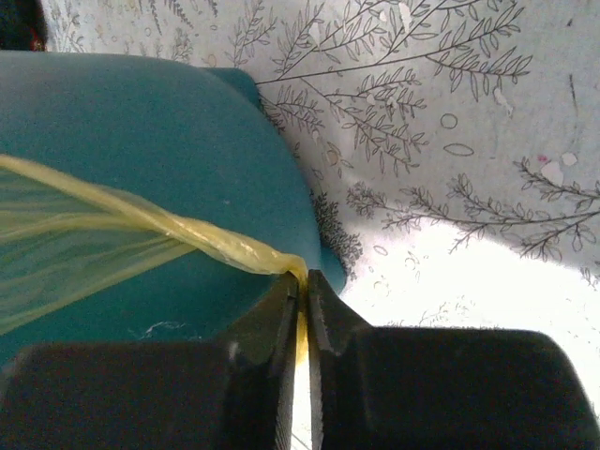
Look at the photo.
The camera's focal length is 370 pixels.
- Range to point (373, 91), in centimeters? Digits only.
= 15.4
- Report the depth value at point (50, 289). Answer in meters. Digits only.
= 0.098
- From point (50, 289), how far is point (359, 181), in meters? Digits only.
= 0.130
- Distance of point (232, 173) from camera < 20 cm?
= Yes.
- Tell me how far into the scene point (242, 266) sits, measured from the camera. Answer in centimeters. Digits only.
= 13.0
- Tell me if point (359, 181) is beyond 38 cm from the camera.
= No.
